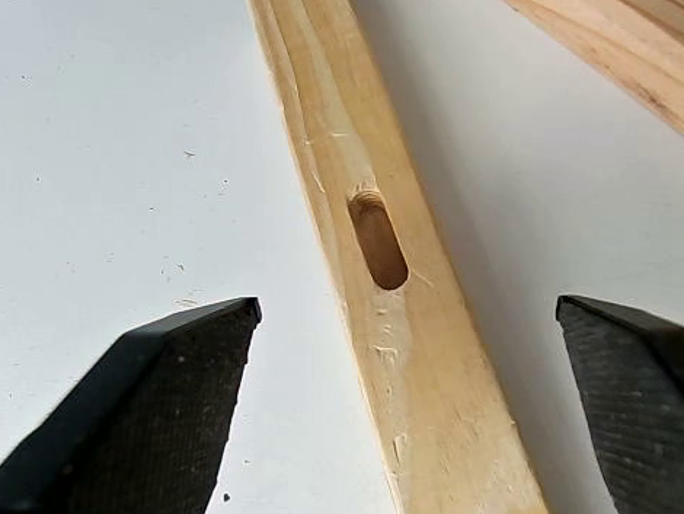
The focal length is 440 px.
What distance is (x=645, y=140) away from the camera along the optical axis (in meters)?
0.152

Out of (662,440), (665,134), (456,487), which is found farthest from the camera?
(665,134)

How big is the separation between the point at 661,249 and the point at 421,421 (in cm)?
9.9

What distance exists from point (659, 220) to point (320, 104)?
0.125 metres

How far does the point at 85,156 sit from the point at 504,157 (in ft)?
0.545

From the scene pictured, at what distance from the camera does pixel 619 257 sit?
139 millimetres

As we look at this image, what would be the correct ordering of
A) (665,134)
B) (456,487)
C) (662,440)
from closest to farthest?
1. (662,440)
2. (456,487)
3. (665,134)

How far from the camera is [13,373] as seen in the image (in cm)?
16.4

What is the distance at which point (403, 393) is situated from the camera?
11.9cm

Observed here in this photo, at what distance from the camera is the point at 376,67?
0.164 metres

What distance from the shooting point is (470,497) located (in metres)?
0.106

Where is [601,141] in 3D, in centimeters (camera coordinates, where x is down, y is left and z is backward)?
(-4.2, -9.6, -15.5)

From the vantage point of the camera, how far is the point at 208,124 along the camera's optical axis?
0.189 metres

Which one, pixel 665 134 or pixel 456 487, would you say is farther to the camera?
pixel 665 134

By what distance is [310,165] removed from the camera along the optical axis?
15.5cm

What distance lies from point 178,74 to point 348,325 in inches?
5.49

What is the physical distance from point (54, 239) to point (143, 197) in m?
0.036

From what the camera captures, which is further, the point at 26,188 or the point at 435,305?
the point at 26,188

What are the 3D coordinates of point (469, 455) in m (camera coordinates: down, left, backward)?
(0.052, -0.033, -0.110)

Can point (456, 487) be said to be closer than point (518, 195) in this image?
Yes

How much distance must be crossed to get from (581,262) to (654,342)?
0.287 ft

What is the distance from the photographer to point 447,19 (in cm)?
19.0

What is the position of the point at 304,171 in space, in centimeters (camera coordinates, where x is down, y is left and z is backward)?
(-2.9, 1.2, -15.5)
